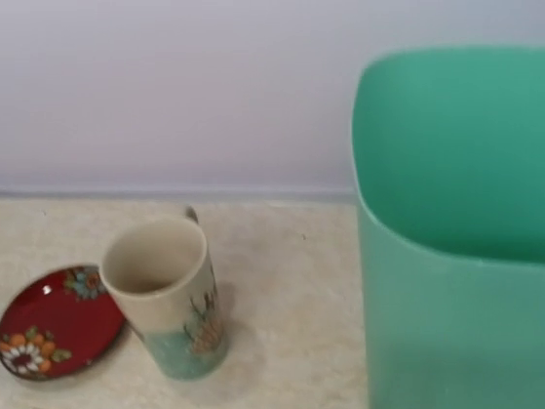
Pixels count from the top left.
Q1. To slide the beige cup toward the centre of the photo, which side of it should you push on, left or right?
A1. Left

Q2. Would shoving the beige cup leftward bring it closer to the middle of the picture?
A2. No

